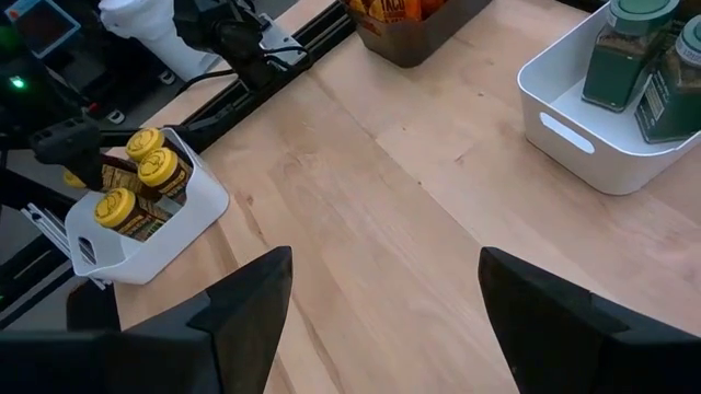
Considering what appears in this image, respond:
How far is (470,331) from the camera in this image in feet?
1.049

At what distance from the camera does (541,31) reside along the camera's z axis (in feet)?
1.464

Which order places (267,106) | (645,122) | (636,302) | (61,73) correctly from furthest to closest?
(61,73) > (267,106) > (645,122) > (636,302)

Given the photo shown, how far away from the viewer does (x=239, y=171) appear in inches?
20.79

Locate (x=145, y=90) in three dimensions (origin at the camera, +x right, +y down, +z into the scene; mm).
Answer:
(-1443, -759, 2469)

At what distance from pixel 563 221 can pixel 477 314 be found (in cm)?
12.1

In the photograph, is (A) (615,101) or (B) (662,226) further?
(A) (615,101)

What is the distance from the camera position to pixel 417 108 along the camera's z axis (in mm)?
460

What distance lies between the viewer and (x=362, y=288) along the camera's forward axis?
37.5cm

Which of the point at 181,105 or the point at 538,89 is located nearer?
the point at 538,89

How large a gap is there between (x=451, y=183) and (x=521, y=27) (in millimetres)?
244

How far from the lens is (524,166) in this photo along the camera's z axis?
1.224 feet

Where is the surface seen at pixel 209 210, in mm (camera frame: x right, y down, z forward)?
(-190, 16, 477)

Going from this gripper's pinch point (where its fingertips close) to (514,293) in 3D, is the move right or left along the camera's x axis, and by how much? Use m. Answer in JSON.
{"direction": "right", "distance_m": 0.030}

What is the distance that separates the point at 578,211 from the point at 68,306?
215.6 cm

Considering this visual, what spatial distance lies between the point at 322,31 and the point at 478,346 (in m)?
0.529

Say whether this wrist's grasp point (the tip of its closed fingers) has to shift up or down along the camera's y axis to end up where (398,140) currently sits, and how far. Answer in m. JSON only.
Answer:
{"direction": "up", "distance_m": 0.091}

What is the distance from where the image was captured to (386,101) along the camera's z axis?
0.487m

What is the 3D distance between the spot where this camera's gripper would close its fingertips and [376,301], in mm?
269

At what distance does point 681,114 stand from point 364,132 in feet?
1.035

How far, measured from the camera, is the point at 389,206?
1.341 feet

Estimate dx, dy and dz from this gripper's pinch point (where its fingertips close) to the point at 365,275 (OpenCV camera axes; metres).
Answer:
(0.005, 0.064, 0.272)

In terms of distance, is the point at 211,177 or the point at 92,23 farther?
the point at 92,23

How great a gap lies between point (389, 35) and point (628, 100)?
0.912 ft

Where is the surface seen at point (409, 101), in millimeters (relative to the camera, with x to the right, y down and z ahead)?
(77, -130, 473)

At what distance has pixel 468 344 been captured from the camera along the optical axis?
315mm

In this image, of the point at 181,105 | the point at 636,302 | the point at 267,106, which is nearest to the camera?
the point at 636,302
